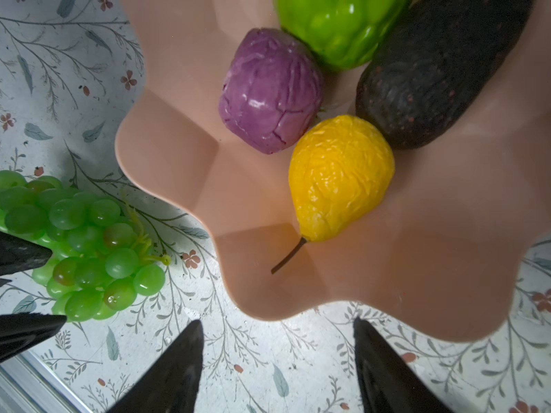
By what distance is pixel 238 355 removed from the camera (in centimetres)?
19.4

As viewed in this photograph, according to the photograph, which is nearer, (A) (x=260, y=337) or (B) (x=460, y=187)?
(B) (x=460, y=187)

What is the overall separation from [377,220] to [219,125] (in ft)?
0.381

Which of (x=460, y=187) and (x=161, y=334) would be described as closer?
(x=460, y=187)

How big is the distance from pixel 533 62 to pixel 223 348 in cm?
25.7

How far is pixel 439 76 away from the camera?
96 mm

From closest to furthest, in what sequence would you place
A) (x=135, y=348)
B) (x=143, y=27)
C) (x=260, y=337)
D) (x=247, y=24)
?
(x=143, y=27)
(x=247, y=24)
(x=260, y=337)
(x=135, y=348)

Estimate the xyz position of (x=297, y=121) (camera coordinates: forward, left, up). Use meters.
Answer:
(0.115, -0.011, 0.040)

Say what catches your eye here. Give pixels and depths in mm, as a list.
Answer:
- fruit bowl (162, 150): 131 mm
- yellow fruit (341, 179): 104 mm
- dark avocado (437, 78): 96 mm
- purple ball (270, 90): 104 mm
- bumpy lime-green ball (338, 31): 103 mm

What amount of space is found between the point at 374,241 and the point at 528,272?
0.110 metres

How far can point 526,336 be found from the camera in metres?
0.151

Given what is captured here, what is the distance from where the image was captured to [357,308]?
0.562ft

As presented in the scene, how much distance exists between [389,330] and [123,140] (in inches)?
8.04

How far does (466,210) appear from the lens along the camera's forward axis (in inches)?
4.81

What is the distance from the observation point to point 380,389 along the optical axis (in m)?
0.073

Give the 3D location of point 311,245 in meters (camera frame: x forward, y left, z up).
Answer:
(0.138, -0.021, -0.022)

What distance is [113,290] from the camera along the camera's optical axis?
15.2 centimetres

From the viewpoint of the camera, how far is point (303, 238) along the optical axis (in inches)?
4.56
